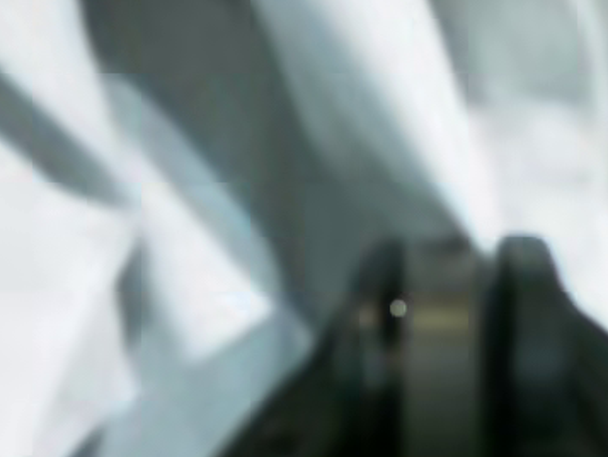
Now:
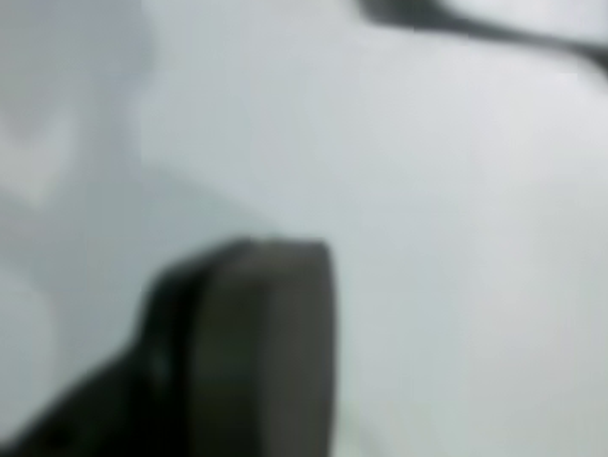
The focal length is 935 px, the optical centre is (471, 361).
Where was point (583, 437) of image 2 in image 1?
out of view
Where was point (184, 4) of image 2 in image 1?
out of view
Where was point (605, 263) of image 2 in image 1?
out of view
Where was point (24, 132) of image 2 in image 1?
out of view
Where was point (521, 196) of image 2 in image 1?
out of view
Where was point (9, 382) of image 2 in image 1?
out of view
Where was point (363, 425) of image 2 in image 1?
out of view
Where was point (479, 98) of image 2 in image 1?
out of view
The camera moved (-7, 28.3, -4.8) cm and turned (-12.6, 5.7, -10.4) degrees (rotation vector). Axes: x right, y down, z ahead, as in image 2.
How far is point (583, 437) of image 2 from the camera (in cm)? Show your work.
Match in image 1: out of view, so can't triangulate
Estimated depth ≈ 24.5 cm
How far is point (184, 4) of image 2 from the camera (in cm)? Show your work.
Match in image 1: out of view, so can't triangulate
Estimated depth ≈ 18.9 cm
